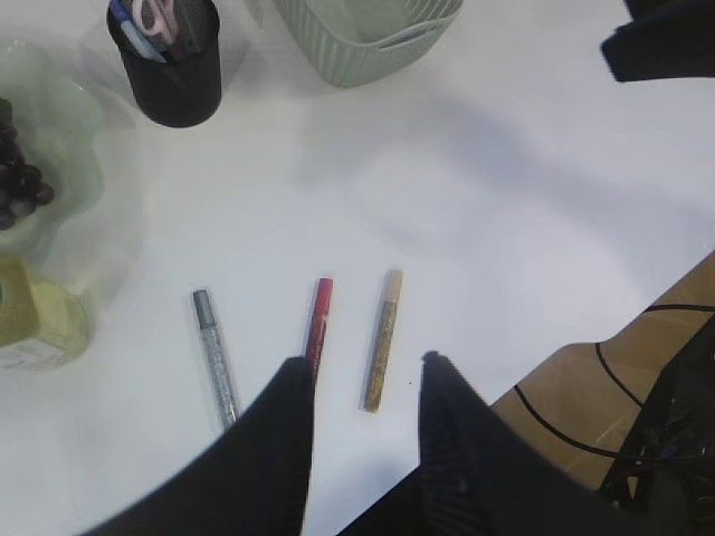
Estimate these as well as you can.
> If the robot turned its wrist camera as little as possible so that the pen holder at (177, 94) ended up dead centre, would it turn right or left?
Left
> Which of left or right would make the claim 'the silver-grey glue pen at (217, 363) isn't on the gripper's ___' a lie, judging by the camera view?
Left
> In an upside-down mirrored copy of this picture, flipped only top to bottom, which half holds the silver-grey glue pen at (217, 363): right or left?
Left
